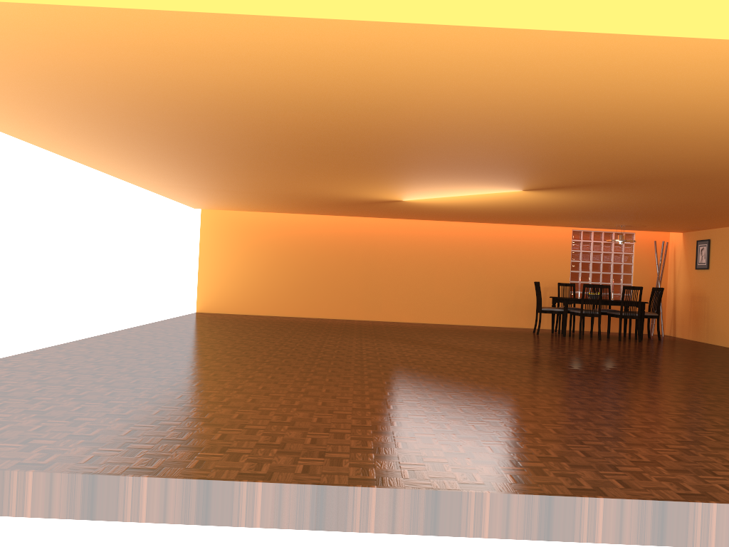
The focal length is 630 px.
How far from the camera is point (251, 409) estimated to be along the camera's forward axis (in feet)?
11.5

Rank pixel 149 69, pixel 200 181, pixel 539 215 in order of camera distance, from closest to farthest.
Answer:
1. pixel 149 69
2. pixel 200 181
3. pixel 539 215

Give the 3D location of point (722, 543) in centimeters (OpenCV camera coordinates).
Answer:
(132, 100, 233)

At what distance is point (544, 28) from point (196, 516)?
221cm

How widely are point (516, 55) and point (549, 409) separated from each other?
88.2 inches

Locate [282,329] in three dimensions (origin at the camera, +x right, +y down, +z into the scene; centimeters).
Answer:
(-109, 74, 838)

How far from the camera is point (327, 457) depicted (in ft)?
8.76

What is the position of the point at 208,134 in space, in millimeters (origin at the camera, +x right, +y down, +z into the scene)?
(-1101, -981, 4450)

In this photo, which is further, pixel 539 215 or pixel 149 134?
pixel 539 215

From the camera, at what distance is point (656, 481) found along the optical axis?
2.57 meters

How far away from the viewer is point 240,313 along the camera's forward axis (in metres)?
10.7

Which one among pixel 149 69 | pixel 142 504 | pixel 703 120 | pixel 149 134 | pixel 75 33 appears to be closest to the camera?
pixel 142 504

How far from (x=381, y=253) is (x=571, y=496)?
27.9ft

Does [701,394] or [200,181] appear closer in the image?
[701,394]

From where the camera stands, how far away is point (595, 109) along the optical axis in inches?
132

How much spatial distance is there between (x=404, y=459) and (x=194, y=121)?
258 centimetres

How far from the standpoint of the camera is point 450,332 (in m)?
9.21

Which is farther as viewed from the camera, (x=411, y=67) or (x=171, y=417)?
(x=171, y=417)

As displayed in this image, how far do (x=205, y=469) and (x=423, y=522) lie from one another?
0.85m

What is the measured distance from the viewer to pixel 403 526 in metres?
2.32

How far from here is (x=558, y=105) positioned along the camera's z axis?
330 cm

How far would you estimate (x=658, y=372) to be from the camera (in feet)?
19.3

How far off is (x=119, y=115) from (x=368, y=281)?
23.0 ft
